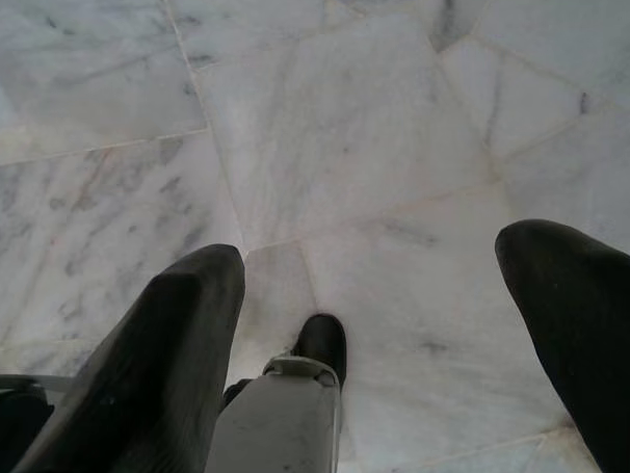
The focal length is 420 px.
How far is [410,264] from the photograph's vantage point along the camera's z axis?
0.639 metres

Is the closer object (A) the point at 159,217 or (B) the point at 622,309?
(B) the point at 622,309

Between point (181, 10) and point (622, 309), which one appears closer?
point (622, 309)

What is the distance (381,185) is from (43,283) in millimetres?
584

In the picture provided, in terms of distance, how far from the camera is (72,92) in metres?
0.710

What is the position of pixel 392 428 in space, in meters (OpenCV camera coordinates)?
(0.116, 0.286, 0.631)

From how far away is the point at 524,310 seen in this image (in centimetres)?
9.3

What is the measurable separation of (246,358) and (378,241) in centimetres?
27.5

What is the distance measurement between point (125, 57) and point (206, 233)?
330mm

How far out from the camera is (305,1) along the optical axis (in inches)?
26.52

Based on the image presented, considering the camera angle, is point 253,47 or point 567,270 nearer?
point 567,270

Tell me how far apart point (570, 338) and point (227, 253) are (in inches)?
2.75

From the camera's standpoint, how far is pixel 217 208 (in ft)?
2.221

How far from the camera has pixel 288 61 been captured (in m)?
0.674

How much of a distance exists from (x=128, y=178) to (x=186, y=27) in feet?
0.880

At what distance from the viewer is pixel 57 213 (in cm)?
70.7

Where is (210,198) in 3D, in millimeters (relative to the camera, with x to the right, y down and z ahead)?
(-168, -63, 679)

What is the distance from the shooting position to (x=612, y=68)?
621mm

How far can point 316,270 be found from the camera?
0.656 meters

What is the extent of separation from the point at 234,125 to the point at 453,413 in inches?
21.87

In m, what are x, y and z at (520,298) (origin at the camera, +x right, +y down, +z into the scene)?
(0.046, 0.014, 0.093)
